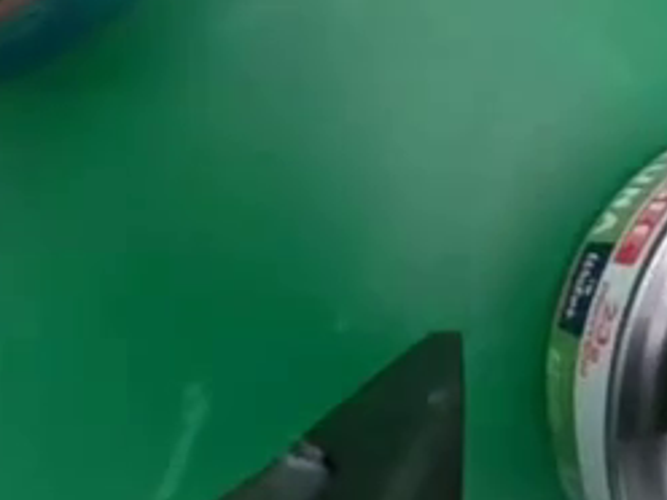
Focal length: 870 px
Compute the depth of the spot at (38, 342) in camera coordinates. In centimeters, please. No need to be exact. Just the number.
Answer:
12
Not the pixel distance, the real one: how far is the spot at (38, 342) from the spot at (63, 178)? In centimeters, please. No need to be exact. Just the number.
Answer:
2
What's the distance between the spot at (380, 267) and the spot at (229, 264)? In centimeters, please. No need to be exact. Just the number.
Answer:
2
